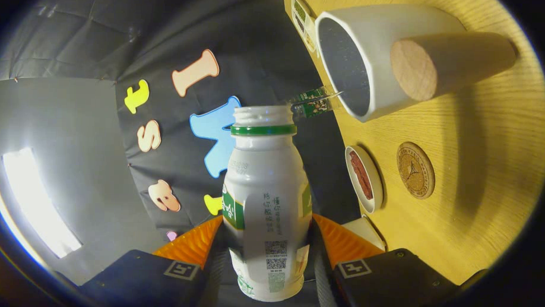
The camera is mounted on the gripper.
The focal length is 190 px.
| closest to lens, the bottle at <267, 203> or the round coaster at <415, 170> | The bottle. |
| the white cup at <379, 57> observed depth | 3.1 inches. |
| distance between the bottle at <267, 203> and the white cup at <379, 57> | 4.1 inches. |
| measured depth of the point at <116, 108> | 37.7 inches. |
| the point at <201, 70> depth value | 30.8 inches. |
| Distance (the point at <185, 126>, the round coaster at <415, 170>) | 35.7 inches. |
